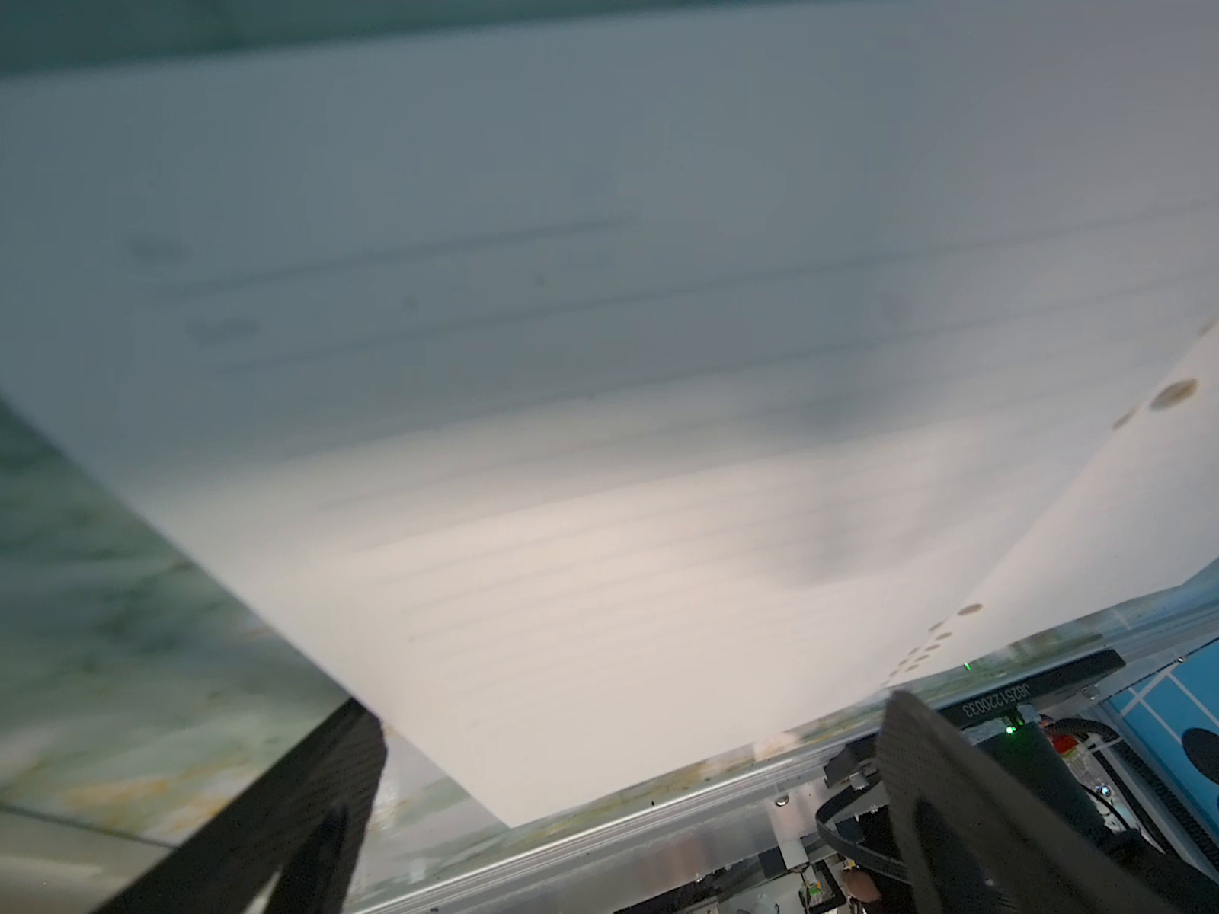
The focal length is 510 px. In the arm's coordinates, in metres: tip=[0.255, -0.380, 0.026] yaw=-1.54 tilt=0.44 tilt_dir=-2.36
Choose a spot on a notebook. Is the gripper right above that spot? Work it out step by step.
Notebook: at (577, 397)
Going straight down, the gripper lands at: (602, 662)
Error right in the image ≈ -0.001 m
Error up in the image ≈ 0.065 m
Image right, in the arm's axes = (cos(yaw), sin(yaw)) = (cos(-1.54), sin(-1.54)) = (0.031, -1.000)
Image up, in the arm's axes = (-sin(yaw), cos(yaw)) = (1.000, 0.031)
Move = error right · image right + error up · image up = -0.001 · (0.031, -1.000) + 0.065 · (1.000, 0.031) = (0.065, 0.003) m
Goal = tip + move = (0.255, -0.380) + (0.065, 0.003) = (0.320, -0.377) m
Length of the move = √(0.065² + 0.003²) = 0.065 m
Lined up (within 0.02 m)? 0.065 ≥ 0.02, so no
